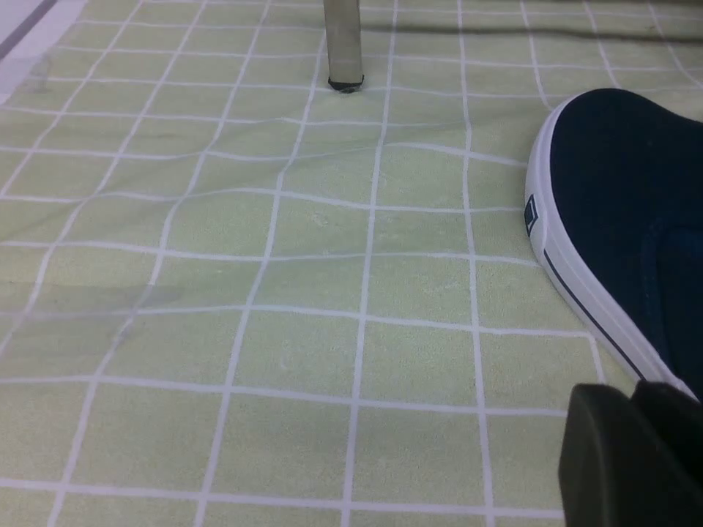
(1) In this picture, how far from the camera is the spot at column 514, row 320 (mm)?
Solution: Approximately 277 millimeters
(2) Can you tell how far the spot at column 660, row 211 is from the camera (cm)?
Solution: Approximately 26.6 centimeters
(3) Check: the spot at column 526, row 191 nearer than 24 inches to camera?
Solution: Yep
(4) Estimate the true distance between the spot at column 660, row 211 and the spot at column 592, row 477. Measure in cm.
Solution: Approximately 20.0 centimeters
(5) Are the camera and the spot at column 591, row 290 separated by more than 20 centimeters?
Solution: Yep
